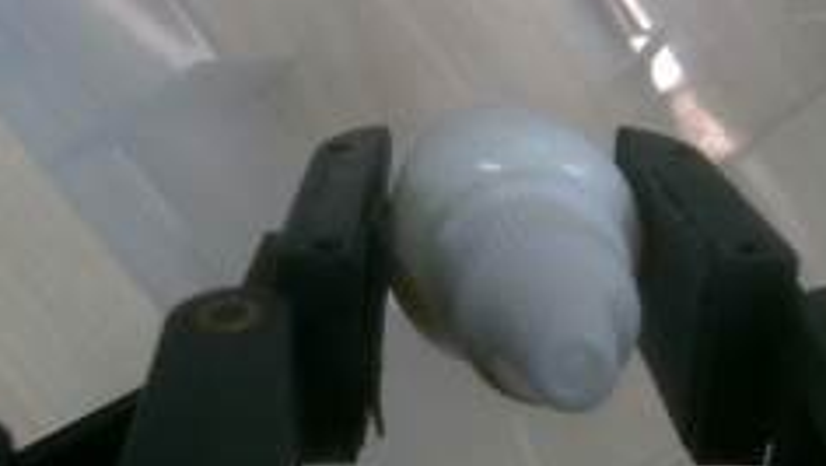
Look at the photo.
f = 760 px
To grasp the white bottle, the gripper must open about 3 centimetres.
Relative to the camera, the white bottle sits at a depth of 8 centimetres.
